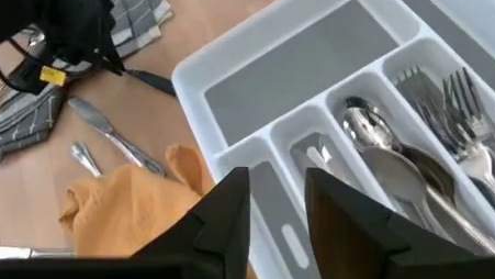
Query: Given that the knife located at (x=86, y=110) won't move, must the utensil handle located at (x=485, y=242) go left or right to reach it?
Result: left
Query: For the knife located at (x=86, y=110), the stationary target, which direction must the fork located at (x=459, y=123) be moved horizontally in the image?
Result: left
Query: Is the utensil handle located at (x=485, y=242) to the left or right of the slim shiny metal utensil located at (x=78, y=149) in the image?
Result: right
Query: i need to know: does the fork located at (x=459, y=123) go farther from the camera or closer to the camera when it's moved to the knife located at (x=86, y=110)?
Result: farther
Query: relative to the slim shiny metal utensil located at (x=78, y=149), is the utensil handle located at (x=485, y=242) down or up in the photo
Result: down
